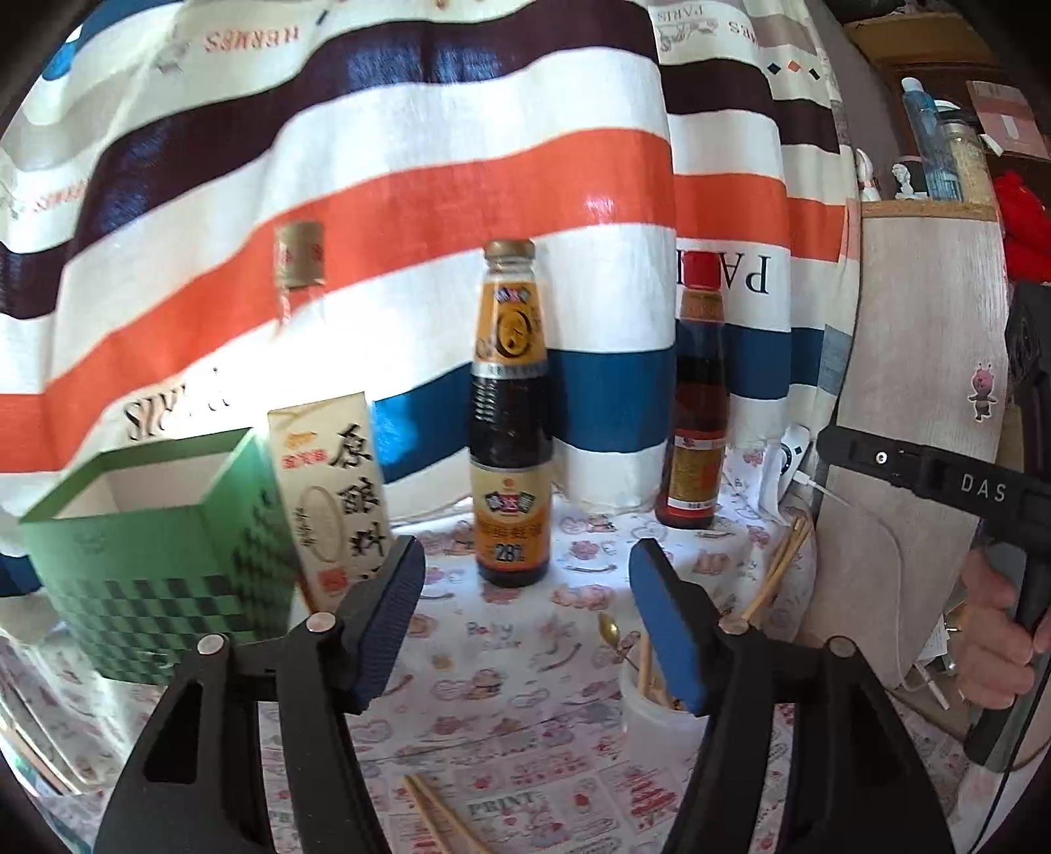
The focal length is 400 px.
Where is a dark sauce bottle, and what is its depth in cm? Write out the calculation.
Pixel: (513, 420)
Opposite edges: (471, 413), (547, 413)
Size in pixels = 547 - 471 = 76 px
Actual size ≈ 5.0 cm
Depth = focal length × actual size / size in pixels = 400 × 5.0 / 76 = 26.3 cm
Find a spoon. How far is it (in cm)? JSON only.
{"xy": [610, 630], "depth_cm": 25.9}
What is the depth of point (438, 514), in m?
0.320
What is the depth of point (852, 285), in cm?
28.1
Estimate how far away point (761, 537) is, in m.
0.343
